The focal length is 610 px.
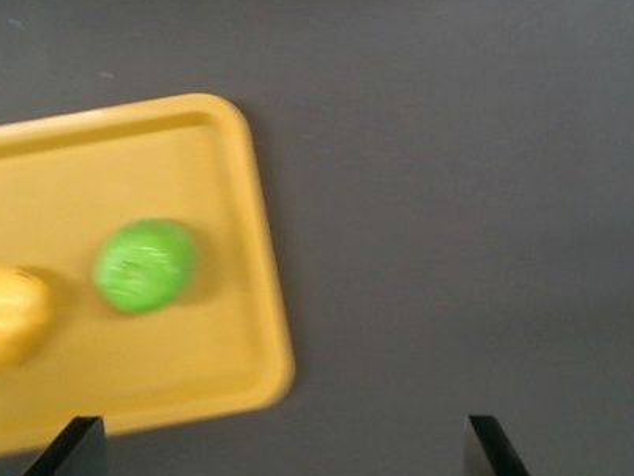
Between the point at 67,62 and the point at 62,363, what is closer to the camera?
the point at 67,62

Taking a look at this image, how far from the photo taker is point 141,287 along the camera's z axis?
0.45m

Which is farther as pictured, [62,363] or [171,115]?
[62,363]

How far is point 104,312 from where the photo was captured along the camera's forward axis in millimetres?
517

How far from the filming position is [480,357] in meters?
0.55

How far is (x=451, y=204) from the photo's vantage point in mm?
524

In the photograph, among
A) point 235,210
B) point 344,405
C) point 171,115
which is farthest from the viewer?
point 344,405

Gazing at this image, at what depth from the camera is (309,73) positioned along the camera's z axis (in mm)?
499

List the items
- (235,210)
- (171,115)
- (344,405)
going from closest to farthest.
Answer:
(171,115) < (235,210) < (344,405)

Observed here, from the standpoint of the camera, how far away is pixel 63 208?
19.74 inches

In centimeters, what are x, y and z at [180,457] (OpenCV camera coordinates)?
(-12.1, 19.4, 54.2)

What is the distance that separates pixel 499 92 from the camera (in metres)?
0.51

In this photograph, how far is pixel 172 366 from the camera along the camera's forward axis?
0.53m

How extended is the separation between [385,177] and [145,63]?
21.8 cm

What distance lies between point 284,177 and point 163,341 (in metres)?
0.17

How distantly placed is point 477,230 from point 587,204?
10.1 centimetres

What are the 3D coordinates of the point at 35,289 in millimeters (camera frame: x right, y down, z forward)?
(-219, 40, 473)

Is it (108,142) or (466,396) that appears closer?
(108,142)

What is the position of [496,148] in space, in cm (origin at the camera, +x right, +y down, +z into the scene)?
(15.3, -7.6, 52.0)

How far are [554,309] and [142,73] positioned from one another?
1.340ft

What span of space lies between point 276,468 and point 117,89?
35.6 centimetres

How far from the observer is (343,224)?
0.52m

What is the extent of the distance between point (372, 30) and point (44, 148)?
0.931ft
